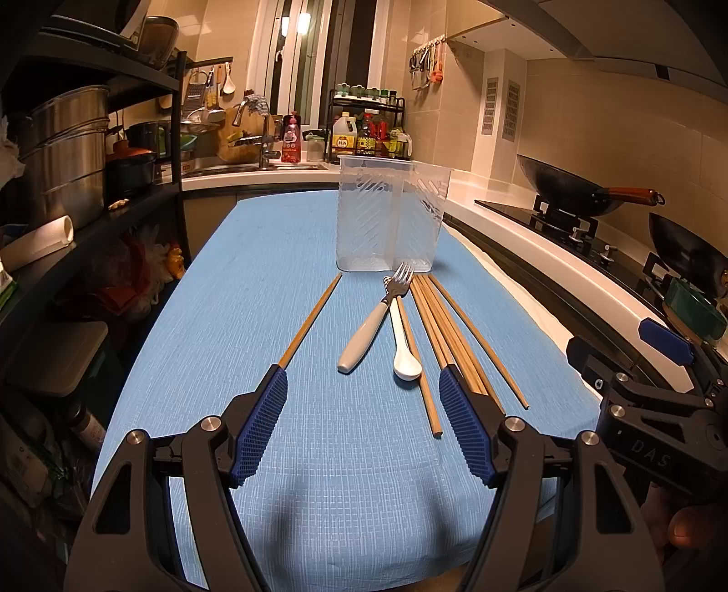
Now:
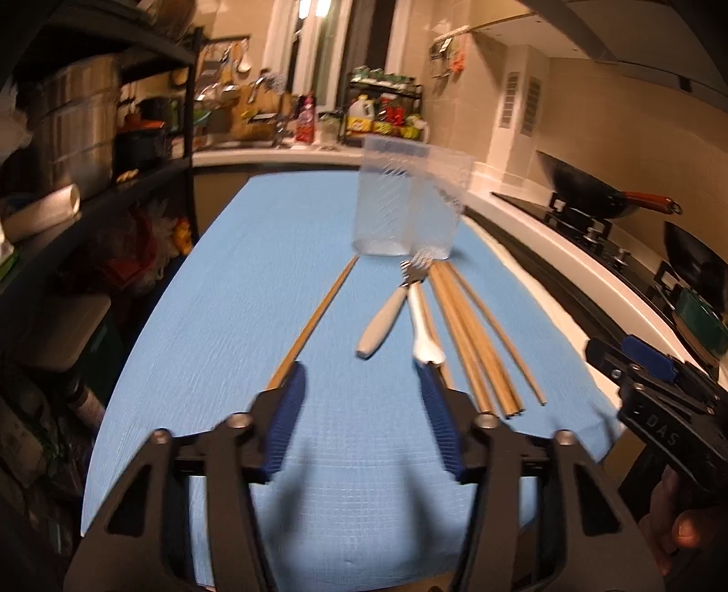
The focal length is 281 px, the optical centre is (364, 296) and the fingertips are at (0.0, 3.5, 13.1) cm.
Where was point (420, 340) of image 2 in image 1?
[400, 353]
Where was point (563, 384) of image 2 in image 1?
[548, 387]
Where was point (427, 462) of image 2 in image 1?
[408, 469]
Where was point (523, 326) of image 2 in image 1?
[507, 332]
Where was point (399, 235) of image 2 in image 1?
[380, 251]
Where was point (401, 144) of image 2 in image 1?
[377, 162]
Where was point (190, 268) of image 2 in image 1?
[183, 291]
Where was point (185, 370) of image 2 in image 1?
[179, 389]
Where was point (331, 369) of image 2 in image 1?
[314, 384]
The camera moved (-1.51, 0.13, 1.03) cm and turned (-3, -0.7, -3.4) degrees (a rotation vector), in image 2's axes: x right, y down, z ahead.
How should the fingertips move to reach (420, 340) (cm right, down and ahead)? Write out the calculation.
Match in image 1: (400, 353)
Lens distortion: small
Without the rotation = (400, 353) rotated by (3, 0.7, 3.4) degrees = (400, 340)
Shift in x = 400 - 420 = -20 px
Pixels from centre = 400 - 364 = 36 px
Depth = (focal length * move right - pixels from centre * move ahead) / shift = (281 * (-1.51) - 36 * 1.03) / (-20) = (-424.31 - 37.08) / (-20) = -461.39 / (-20) = 23.1 cm
Right of the camera = (x - centre x) * depth / focal length = (420 - 364) * 23.1 / 281 = 4.6 cm
Down from the camera = (y - centre y) * depth / focal length = (340 - 296) * 23.1 / 281 = 3.6 cm
Offset = (right, down, depth) - fingertips = (4.6, 3.6, 23.1) - (0.0, 3.5, 13.1) = (4.6, 0.1, 10.0) cm
Would closing now pinch that exact spot? no
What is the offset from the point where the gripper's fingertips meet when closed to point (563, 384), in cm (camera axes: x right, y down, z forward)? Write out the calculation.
Match in image 1: (548, 387)
Lens distortion: too large to triangulate
Estimated depth ≈ 20.7 cm
Right of the camera ≈ 18.9 cm
Down from the camera ≈ 8.4 cm
Offset = (right, down, depth) - fingertips = (18.9, 8.4, 20.7) - (0.0, 3.5, 13.1) = (18.9, 4.9, 7.6) cm
Would closing now pinch that exact spot? no
